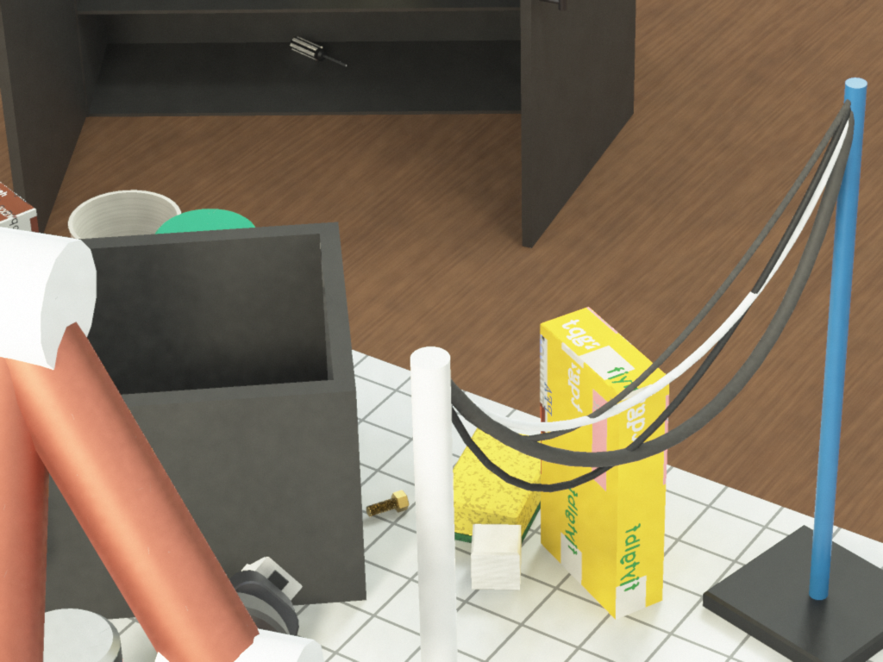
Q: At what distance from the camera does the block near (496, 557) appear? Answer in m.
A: ~1.76 m
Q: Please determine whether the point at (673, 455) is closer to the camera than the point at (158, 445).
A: no
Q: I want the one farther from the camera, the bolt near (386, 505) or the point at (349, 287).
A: the point at (349, 287)
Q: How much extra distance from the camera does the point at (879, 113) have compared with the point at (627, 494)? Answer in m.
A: ~2.05 m
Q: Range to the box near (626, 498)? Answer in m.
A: ~1.70 m
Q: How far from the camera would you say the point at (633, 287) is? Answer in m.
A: ~3.40 m
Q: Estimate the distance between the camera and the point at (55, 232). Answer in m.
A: ~3.54 m
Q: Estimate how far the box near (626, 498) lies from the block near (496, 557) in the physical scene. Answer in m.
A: ~0.11 m
